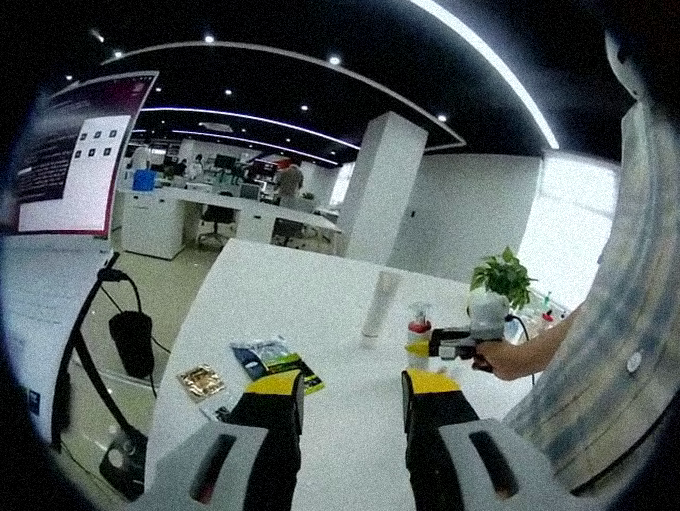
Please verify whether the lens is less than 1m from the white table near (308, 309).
yes
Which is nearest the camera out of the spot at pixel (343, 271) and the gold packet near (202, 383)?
gold packet near (202, 383)
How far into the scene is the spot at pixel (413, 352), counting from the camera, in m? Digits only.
0.387
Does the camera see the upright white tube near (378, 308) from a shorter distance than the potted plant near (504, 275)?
yes
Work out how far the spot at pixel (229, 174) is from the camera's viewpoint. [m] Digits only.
4.551
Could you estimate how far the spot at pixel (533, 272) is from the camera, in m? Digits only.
1.927
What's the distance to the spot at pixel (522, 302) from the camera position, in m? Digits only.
0.964
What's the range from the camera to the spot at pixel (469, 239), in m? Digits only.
2.786
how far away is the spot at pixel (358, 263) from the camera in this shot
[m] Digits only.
1.248
